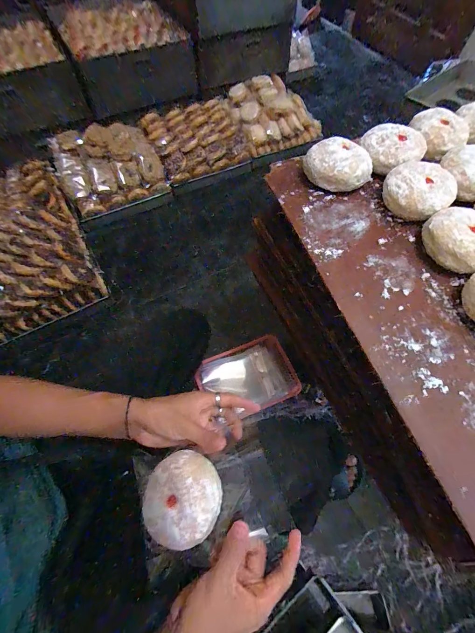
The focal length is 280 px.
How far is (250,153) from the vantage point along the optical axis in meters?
1.33

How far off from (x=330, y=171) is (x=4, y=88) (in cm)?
159.9

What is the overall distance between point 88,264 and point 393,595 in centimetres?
127.6

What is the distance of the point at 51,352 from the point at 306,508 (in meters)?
0.95

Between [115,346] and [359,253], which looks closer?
[359,253]

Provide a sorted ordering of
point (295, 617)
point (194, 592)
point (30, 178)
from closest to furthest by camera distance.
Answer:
point (194, 592)
point (295, 617)
point (30, 178)

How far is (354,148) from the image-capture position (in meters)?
0.40

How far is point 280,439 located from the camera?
85.2 cm

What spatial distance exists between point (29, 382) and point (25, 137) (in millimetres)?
1507

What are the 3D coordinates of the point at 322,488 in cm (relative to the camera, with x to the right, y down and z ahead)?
(22.9, 46.3, 75.9)

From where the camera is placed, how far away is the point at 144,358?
1.15m

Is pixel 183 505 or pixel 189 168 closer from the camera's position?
pixel 183 505

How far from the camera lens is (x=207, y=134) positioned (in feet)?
4.24

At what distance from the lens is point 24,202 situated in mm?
1171

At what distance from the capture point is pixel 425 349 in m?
0.32

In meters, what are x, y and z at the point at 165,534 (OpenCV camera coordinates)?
(-0.075, 0.227, 0.293)

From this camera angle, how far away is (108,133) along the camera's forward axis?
3.836ft

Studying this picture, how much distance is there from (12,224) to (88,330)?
0.47 meters

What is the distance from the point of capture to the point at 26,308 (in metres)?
0.89

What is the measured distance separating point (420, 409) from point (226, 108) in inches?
60.26

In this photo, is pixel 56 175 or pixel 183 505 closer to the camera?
pixel 183 505

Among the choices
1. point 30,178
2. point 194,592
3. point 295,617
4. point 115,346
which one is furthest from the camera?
point 30,178

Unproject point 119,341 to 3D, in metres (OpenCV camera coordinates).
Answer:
(-0.454, 0.098, 1.090)
